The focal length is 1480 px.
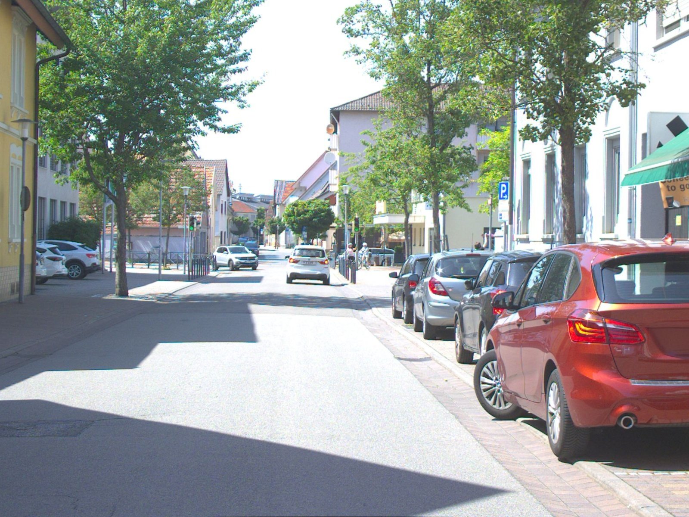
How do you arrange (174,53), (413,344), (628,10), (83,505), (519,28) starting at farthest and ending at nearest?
(174,53) → (413,344) → (628,10) → (519,28) → (83,505)

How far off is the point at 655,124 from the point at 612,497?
15501mm

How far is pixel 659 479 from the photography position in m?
9.60

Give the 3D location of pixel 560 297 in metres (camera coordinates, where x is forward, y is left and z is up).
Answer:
(11.16, -1.63, -0.29)

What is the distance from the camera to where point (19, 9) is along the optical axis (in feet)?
117

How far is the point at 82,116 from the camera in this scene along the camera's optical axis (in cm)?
4430

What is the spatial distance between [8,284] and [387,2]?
12366 mm

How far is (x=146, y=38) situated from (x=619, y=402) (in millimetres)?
31143

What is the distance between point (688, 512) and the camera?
8014mm

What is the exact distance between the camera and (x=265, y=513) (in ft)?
24.9

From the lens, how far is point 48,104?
40904 mm

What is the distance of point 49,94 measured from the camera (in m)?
40.9

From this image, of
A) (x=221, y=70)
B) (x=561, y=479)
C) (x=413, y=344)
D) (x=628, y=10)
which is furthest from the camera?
(x=221, y=70)

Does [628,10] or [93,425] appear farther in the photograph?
[628,10]

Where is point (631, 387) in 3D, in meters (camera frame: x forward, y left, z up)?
(9.94, -1.93, -0.86)

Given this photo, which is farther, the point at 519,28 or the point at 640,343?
the point at 519,28

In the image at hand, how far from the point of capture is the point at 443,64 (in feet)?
94.4

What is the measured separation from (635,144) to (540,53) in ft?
34.4

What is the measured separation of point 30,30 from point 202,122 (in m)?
6.64

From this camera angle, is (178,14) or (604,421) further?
(178,14)

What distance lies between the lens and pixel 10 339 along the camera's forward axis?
830 inches

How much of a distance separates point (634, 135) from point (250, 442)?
15975mm

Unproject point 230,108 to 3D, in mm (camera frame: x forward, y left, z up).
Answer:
(43504, 3373, 4389)
